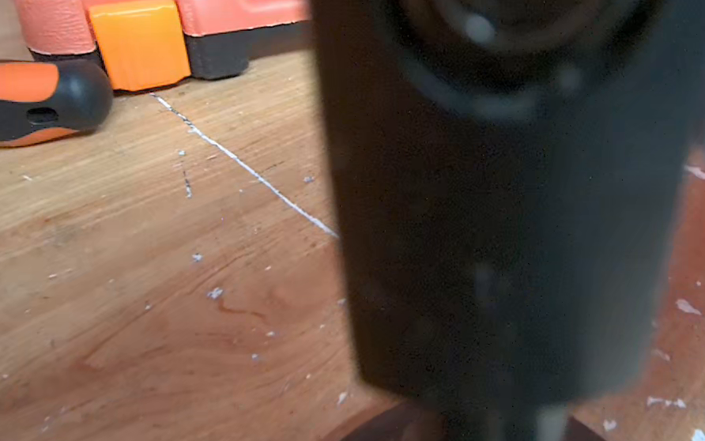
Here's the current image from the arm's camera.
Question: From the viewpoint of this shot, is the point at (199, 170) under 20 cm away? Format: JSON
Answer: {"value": false}

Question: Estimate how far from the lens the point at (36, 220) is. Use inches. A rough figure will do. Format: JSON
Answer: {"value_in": 9}

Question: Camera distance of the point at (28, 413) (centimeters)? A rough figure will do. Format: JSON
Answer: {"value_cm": 19}

